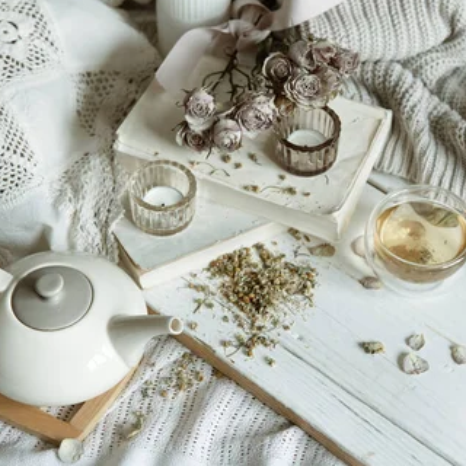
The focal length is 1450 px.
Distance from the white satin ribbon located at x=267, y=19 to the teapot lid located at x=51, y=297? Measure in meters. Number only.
0.41
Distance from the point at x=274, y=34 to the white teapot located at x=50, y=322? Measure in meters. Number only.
0.42
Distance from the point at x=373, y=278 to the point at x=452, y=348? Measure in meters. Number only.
0.11
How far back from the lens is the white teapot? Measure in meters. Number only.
1.25
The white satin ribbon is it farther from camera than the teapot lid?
yes
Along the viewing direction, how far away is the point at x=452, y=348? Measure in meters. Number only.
1.36
